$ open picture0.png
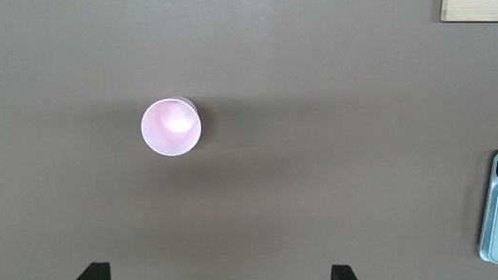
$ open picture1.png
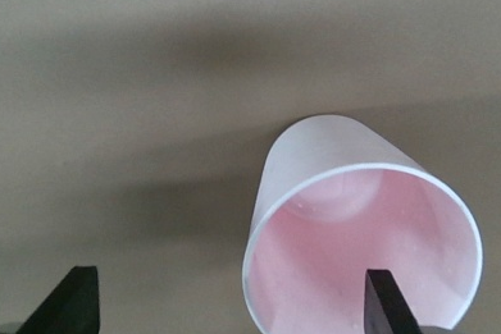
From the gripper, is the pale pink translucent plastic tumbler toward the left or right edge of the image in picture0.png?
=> Left
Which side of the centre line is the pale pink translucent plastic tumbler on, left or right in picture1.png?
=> Right
